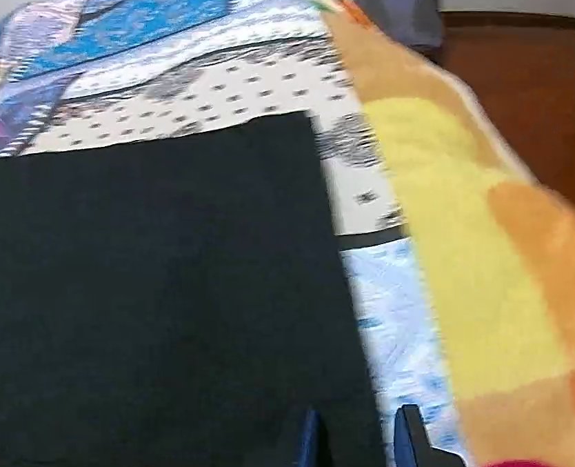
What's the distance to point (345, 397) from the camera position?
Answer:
It's about 12.8 centimeters away.
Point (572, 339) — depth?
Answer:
Around 13.5 centimeters.
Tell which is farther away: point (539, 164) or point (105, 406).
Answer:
I think point (539, 164).
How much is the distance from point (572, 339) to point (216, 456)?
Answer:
approx 14.0 centimeters
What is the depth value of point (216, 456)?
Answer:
12.3 centimeters or so.
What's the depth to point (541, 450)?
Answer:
It's 10.6 centimeters away.
